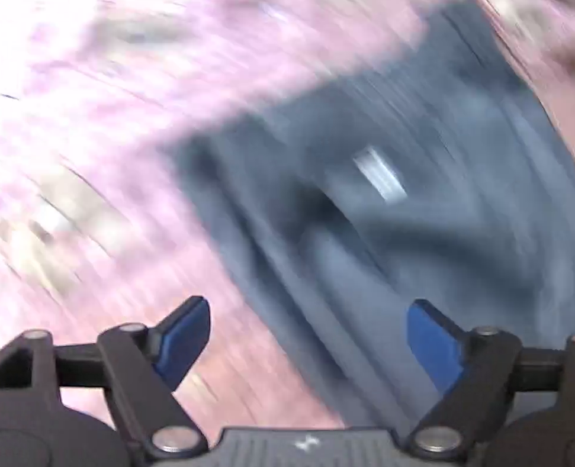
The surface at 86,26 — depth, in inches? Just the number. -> 8.1
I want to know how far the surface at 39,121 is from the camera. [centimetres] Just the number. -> 18.4
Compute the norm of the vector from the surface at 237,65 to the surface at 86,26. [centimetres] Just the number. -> 9.3
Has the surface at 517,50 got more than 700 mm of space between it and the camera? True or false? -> false
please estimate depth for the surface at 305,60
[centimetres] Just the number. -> 27.1
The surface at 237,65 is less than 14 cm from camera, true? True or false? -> false
